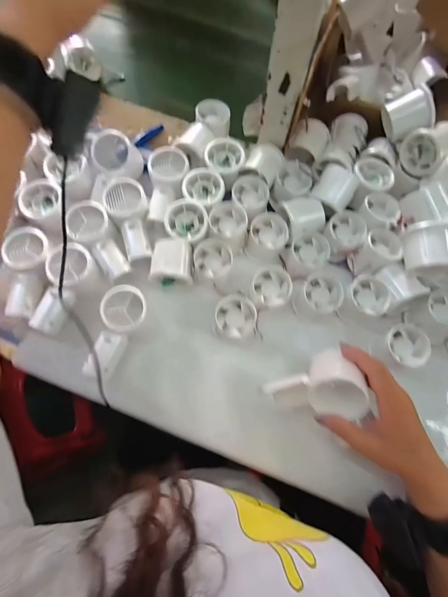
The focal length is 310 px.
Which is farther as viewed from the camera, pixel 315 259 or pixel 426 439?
pixel 315 259

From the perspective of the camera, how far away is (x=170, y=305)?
41.2 centimetres

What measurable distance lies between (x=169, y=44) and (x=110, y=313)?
581 mm

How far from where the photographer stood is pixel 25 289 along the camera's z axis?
0.382 meters

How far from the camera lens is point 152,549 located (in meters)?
0.178

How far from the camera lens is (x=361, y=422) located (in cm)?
31.6

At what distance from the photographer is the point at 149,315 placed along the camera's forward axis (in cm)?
40.2

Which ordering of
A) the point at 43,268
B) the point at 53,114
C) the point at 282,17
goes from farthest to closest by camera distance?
the point at 43,268 → the point at 282,17 → the point at 53,114

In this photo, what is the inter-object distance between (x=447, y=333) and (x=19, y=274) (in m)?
0.557

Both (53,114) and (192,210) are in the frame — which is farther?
(192,210)

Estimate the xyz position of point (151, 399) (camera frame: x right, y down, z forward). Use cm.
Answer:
(-9.0, 12.5, 37.9)

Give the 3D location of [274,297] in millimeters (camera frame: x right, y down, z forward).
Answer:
(65, -1, 392)

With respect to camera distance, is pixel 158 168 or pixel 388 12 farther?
pixel 388 12

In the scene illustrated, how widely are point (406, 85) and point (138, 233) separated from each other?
42.5 cm

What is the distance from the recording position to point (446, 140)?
39.8 centimetres

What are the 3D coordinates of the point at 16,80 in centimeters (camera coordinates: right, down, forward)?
(-16.0, -16.7, 23.5)

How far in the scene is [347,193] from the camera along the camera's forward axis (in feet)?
1.391

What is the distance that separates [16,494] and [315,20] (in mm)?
468

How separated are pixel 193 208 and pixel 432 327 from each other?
35.3 centimetres

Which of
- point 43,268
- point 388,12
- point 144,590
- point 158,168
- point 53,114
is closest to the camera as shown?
point 144,590

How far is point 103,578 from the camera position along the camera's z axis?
0.154m

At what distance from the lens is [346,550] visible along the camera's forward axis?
0.915 feet

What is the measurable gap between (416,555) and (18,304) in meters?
0.523
